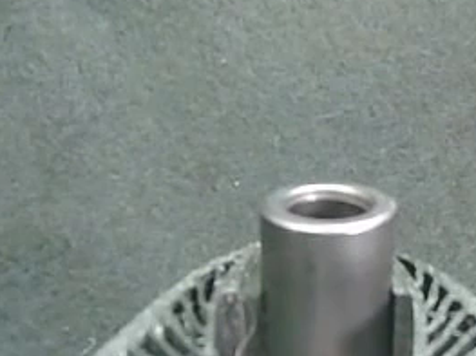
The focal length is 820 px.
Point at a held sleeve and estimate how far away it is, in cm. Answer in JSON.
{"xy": [324, 318], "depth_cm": 11.6}
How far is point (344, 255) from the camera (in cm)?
11.3
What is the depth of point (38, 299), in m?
0.161
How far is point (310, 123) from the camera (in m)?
0.195
